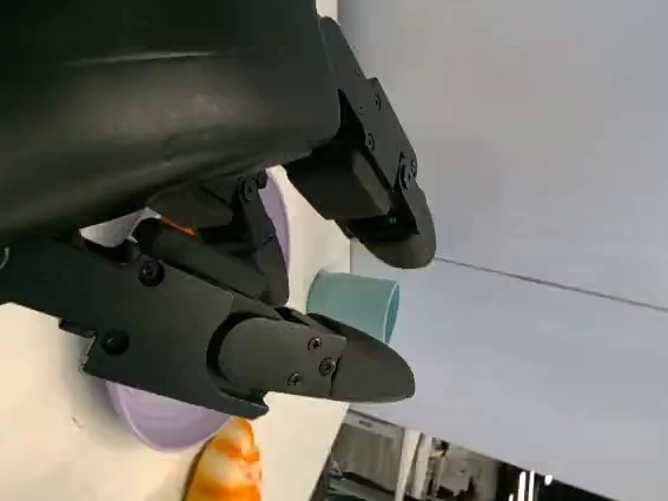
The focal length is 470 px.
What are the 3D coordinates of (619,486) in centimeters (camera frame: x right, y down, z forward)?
(44.4, 36.9, 69.8)

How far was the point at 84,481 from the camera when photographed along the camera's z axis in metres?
0.264

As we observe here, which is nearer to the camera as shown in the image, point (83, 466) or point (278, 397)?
point (83, 466)

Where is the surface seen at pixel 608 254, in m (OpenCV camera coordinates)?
(0.314, 0.004, 0.520)

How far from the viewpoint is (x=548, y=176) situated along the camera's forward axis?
500mm

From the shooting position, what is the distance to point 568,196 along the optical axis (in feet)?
1.651

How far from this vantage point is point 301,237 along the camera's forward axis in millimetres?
503

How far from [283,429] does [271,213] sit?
310 mm

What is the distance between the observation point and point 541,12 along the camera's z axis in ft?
1.373

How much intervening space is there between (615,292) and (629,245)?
0.066 metres

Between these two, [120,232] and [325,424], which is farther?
[325,424]

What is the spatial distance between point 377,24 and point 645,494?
771 mm

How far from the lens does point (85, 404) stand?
254 mm

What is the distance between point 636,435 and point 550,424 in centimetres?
11.3

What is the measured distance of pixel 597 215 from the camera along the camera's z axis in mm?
501

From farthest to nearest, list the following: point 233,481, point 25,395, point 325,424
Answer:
point 325,424, point 233,481, point 25,395

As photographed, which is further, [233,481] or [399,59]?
[399,59]

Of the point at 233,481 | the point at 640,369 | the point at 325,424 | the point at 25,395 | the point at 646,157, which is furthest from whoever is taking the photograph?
the point at 325,424

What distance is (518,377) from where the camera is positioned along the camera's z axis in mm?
672

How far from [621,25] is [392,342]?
52.1 centimetres

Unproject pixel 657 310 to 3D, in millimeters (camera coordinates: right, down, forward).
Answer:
(379, 71, 527)

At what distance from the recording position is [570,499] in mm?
2548

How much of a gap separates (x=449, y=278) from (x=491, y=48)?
30.0 cm
